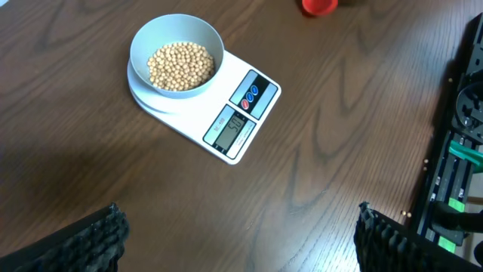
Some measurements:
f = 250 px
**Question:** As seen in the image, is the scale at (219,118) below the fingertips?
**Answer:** no

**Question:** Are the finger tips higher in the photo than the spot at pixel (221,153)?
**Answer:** no

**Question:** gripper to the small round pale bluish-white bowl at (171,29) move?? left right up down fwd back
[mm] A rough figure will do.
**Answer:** left by 102 mm / up by 56 mm / forward by 307 mm

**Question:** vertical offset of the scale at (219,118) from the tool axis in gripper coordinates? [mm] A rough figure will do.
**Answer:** down by 64 mm

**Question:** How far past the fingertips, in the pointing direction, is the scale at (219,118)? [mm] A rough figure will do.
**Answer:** ~267 mm

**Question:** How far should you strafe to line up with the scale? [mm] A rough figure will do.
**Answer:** left by 36 mm

